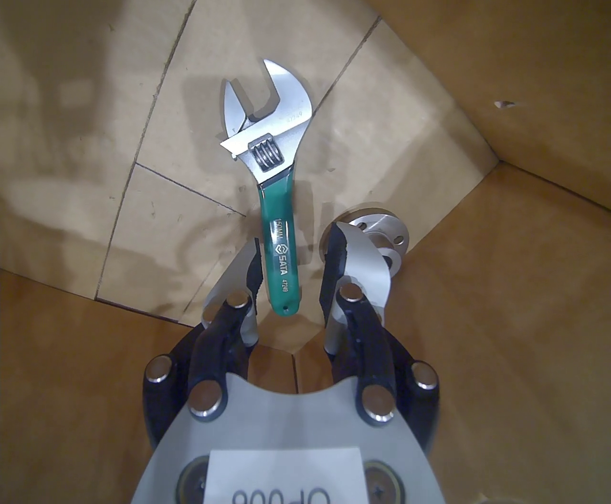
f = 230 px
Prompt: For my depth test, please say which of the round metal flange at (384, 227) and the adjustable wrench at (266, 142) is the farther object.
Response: the round metal flange

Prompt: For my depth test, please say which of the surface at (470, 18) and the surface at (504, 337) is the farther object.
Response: the surface at (504, 337)

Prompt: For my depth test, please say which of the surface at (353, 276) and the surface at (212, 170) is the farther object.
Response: the surface at (212, 170)

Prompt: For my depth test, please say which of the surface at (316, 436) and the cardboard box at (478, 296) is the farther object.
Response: the cardboard box at (478, 296)

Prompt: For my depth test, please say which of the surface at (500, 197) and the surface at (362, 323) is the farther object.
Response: the surface at (500, 197)

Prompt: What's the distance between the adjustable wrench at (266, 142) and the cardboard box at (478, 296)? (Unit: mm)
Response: 134 millimeters

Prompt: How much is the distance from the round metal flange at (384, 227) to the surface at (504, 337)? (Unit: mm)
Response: 80 millimeters

